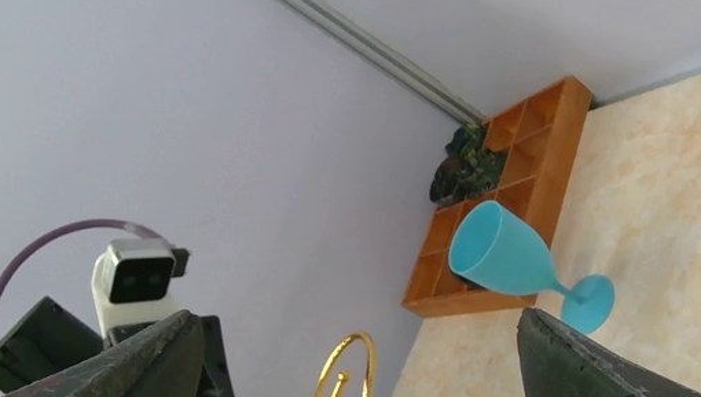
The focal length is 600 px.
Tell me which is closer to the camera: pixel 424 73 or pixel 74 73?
pixel 74 73

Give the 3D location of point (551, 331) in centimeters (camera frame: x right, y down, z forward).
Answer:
(4.3, 2.8, 12.3)

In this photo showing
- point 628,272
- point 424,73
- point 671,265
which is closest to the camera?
point 671,265

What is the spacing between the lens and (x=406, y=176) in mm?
1016

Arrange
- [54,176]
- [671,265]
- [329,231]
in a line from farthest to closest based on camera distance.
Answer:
[329,231] → [54,176] → [671,265]

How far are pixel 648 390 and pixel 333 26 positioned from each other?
0.948m

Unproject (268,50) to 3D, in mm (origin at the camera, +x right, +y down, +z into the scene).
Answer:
(-128, -232, 959)

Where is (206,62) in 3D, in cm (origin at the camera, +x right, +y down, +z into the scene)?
(-21.6, -20.4, 92.2)

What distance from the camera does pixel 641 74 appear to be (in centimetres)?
77.8

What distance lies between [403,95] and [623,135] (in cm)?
39.5

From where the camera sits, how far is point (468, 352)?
0.803 m

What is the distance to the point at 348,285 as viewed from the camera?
0.955 m

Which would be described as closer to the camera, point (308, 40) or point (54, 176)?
point (54, 176)

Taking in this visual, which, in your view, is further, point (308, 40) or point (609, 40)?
point (308, 40)

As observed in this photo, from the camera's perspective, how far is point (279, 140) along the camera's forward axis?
946 millimetres

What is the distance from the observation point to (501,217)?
577mm

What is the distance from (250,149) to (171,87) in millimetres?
145

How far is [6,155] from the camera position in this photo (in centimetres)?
81.1

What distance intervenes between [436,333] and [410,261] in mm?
142

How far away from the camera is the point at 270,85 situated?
95.2 cm

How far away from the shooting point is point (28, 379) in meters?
0.426

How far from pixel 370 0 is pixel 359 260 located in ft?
1.320

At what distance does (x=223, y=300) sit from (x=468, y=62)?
0.527 meters
